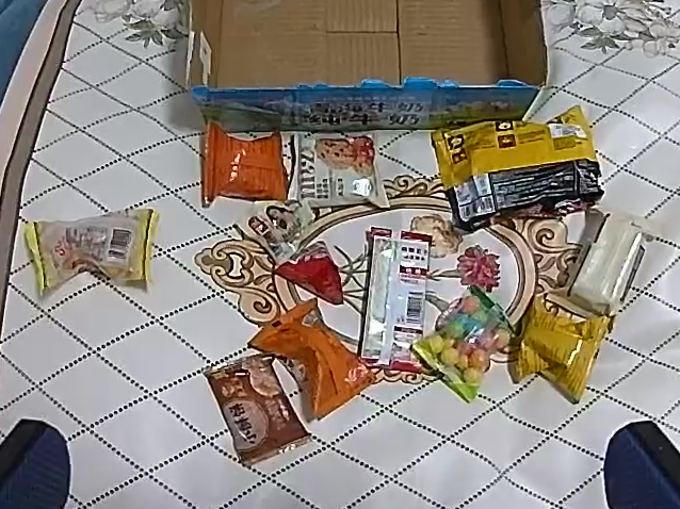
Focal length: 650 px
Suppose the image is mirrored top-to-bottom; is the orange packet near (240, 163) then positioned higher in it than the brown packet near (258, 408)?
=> No
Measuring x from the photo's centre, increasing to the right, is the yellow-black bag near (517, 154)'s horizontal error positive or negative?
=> Positive
